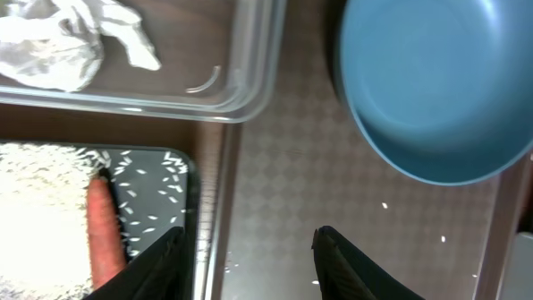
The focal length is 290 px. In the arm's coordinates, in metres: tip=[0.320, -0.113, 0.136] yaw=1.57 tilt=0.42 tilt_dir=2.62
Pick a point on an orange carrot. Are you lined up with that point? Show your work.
Orange carrot: pixel (106, 252)
Where the gripper would land: (208, 164)
Gap right in the image ≈ -0.074 m
Gap up in the image ≈ -0.058 m
Image right, in the arm's axes = (cos(yaw), sin(yaw)) = (cos(1.57), sin(1.57)) = (0.001, 1.000)
Image up, in the arm's axes = (-sin(yaw), cos(yaw)) = (-1.000, 0.001)
Move = gap right · image right + gap up · image up = -0.074 · (0.001, 1.000) + (-0.058) · (-1.000, 0.001) = (0.058, -0.074) m
Target = tip + move = (0.320, -0.113) + (0.058, -0.074) = (0.378, -0.187) m
Length of the move = √(0.058² + (-0.074)²) = 0.094 m
Lined up (within 0.02 m)? 0.094 ≥ 0.02, so no
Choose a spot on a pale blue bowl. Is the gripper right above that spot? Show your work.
Pale blue bowl: pixel (435, 59)
Where the gripper would land: (208, 164)
Gap right in the image ≈ 0.204 m
Gap up in the image ≈ 0.092 m
Image right, in the arm's axes = (cos(yaw), sin(yaw)) = (cos(1.57), sin(1.57)) = (0.001, 1.000)
Image up, in the arm's axes = (-sin(yaw), cos(yaw)) = (-1.000, 0.001)
Move = gap right · image right + gap up · image up = 0.204 · (0.001, 1.000) + 0.092 · (-1.000, 0.001) = (-0.092, 0.204) m
Target = tip + move = (0.320, -0.113) + (-0.092, 0.204) = (0.228, 0.091) m
Length of the move = √((-0.092)² + 0.204²) = 0.224 m
Lined up (within 0.02 m)? 0.224 ≥ 0.02, so no
